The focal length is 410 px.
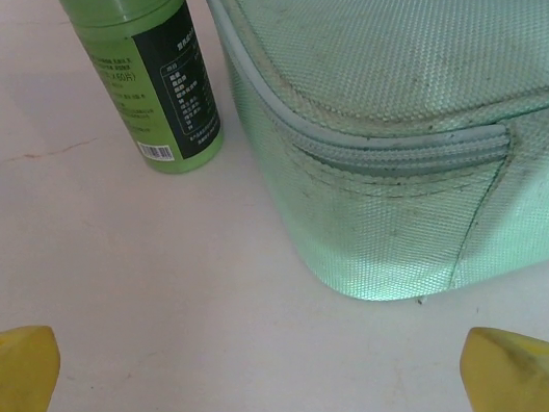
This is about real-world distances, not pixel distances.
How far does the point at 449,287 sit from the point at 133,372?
0.130 metres

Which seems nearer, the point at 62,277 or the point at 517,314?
the point at 517,314

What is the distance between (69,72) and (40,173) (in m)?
0.108

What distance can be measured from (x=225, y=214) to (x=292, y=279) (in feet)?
0.164

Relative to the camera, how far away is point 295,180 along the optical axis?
14.3cm

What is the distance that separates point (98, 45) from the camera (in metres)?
0.162

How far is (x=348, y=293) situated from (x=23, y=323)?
146 millimetres

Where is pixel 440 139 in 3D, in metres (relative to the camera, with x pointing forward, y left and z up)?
(0.105, -0.042, 0.017)

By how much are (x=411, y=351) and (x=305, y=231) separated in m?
0.060

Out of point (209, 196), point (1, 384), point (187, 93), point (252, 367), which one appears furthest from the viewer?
point (209, 196)

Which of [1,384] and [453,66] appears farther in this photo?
[453,66]

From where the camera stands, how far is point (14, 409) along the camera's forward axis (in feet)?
0.253

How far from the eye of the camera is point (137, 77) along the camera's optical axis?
175 millimetres

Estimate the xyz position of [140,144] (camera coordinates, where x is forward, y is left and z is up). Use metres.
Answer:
(0.211, 0.070, 0.033)

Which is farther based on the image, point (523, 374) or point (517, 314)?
point (517, 314)

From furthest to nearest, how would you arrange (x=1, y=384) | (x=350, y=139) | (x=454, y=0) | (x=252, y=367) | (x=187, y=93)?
(x=187, y=93)
(x=252, y=367)
(x=454, y=0)
(x=350, y=139)
(x=1, y=384)

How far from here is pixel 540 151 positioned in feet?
0.370

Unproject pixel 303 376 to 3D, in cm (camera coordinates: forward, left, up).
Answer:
(15.5, -1.1, -6.4)

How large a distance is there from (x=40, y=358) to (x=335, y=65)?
10.7 centimetres

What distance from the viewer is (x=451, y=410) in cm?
14.4

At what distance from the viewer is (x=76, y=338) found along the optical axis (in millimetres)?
173

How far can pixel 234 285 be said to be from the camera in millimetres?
180

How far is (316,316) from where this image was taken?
0.169 metres
